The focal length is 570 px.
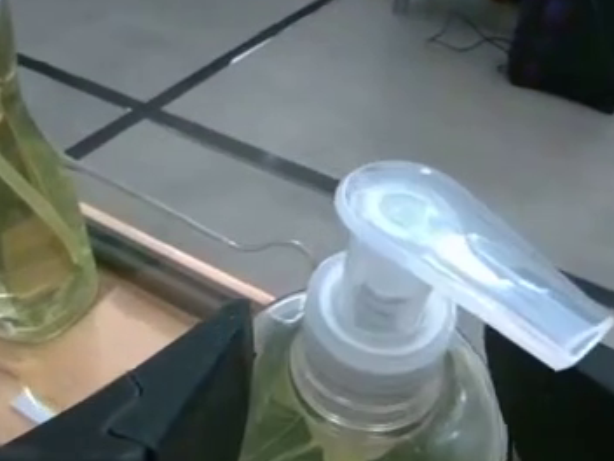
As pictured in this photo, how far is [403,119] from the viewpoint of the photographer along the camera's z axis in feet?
6.991

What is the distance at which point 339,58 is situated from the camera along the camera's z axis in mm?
2461

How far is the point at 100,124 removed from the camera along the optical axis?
1.998 m

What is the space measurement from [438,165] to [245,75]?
0.883m

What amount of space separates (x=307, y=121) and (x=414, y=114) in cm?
41.8

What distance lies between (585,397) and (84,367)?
318 millimetres

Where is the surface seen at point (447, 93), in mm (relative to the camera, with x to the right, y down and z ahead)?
(572, -557, 2288)

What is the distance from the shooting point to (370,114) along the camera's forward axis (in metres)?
2.149

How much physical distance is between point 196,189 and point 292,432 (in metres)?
1.721

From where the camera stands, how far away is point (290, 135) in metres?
2.015

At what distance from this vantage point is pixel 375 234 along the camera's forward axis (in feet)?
0.250

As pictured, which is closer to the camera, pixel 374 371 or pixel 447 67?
pixel 374 371

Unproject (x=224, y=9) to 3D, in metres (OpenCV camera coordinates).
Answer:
(-0.395, -1.059, 2.742)

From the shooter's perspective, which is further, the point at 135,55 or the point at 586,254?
the point at 135,55

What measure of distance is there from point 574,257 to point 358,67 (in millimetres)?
1225

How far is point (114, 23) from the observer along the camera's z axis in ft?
8.412

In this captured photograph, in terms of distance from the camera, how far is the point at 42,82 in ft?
7.131

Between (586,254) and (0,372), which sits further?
(586,254)

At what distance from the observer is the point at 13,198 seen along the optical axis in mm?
290

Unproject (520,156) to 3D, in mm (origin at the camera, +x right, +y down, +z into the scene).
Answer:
(766, -266, 2001)

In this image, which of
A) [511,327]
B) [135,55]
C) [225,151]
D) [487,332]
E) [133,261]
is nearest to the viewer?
[511,327]

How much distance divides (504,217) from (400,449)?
1.771 meters

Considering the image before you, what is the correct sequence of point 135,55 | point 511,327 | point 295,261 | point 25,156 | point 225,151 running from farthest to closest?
1. point 135,55
2. point 225,151
3. point 295,261
4. point 25,156
5. point 511,327
